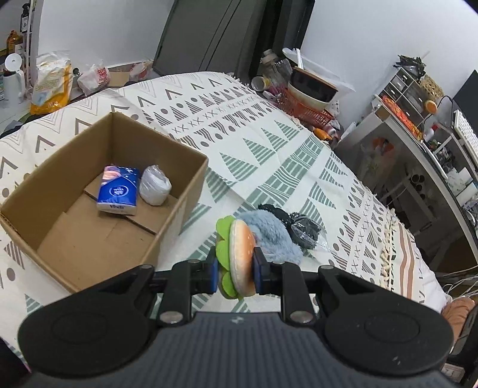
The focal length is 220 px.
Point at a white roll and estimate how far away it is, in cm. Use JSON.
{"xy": [155, 185], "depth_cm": 26.2}
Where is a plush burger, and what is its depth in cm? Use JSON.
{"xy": [239, 257], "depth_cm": 12.4}
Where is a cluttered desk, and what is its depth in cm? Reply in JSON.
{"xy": [418, 131], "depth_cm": 59.8}
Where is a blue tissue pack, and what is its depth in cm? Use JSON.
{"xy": [118, 191], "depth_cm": 24.6}
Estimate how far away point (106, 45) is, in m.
0.912
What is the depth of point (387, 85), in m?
0.639
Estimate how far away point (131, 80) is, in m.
1.152
